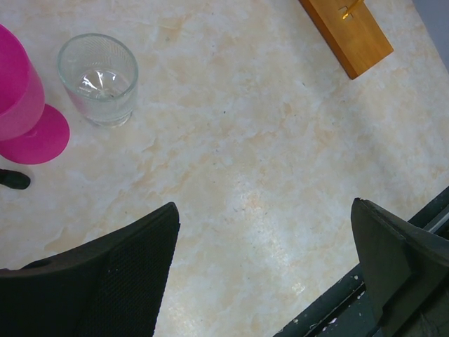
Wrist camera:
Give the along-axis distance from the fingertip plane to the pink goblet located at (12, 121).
8.6cm
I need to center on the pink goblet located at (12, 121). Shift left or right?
Left
